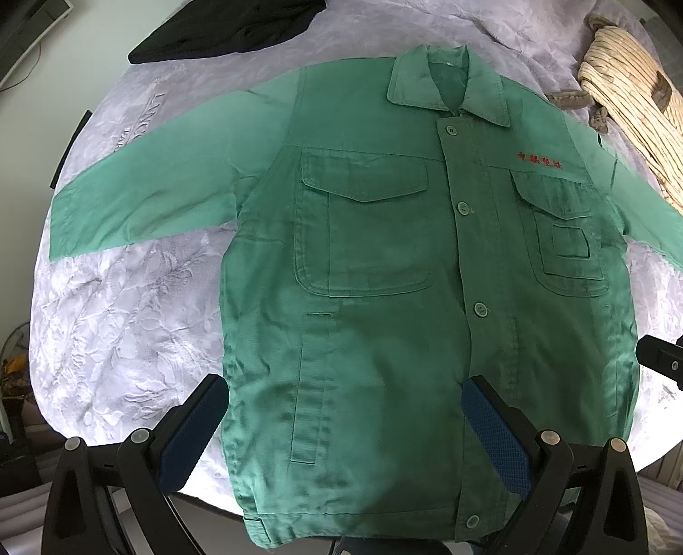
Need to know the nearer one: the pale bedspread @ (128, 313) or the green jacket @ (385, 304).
green jacket
